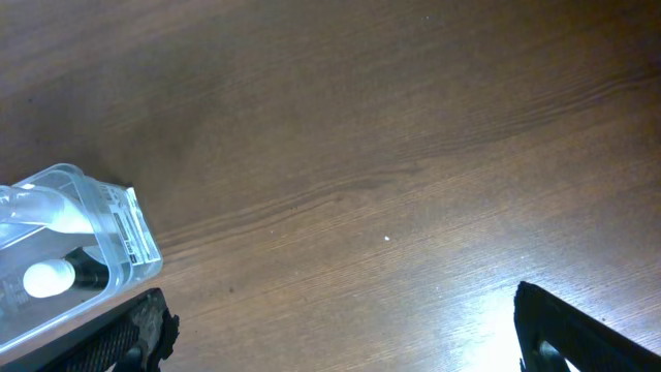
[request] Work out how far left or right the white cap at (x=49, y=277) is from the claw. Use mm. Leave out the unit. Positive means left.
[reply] 237
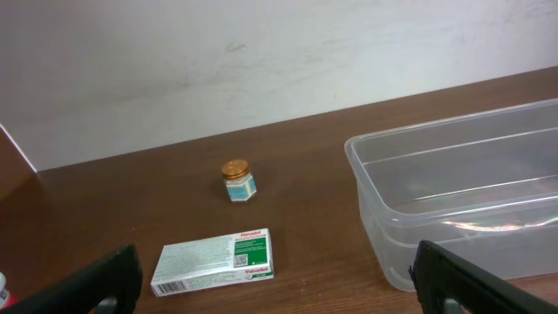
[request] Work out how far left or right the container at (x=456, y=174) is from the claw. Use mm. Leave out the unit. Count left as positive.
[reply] -204
